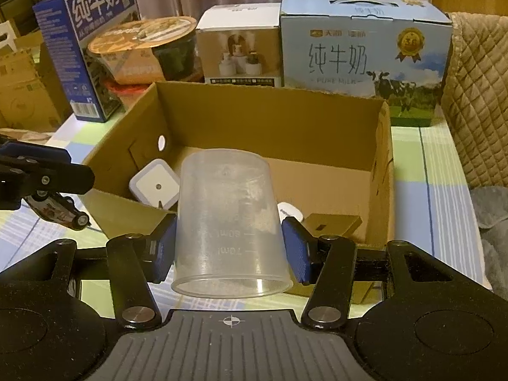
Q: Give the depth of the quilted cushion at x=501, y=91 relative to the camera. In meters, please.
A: 0.46 meters.
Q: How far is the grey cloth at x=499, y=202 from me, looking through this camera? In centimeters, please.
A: 54 centimeters.
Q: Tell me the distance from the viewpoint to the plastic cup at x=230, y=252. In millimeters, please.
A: 116 millimeters.
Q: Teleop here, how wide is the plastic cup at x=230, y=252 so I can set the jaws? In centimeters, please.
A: 4 centimeters.
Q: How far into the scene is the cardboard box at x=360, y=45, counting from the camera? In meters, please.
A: 0.43 meters.
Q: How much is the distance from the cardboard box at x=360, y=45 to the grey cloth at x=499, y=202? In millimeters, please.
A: 532 millimeters.
